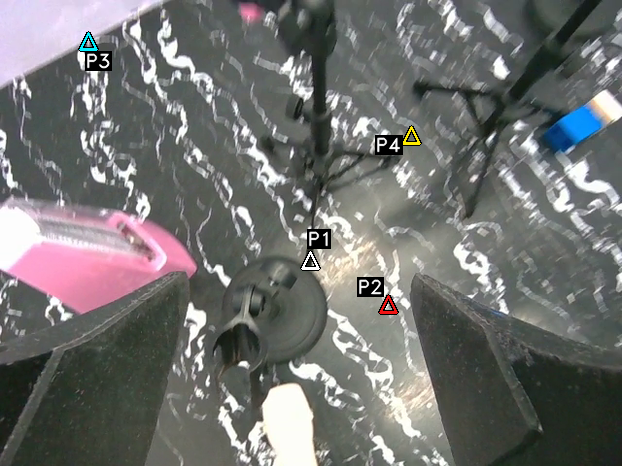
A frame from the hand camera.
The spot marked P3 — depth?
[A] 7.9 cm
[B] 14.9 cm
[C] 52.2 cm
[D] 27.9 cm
[C]

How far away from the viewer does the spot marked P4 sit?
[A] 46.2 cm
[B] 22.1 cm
[A]

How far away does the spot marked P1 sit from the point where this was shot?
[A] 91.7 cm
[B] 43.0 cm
[B]

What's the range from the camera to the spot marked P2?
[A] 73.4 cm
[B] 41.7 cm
[B]

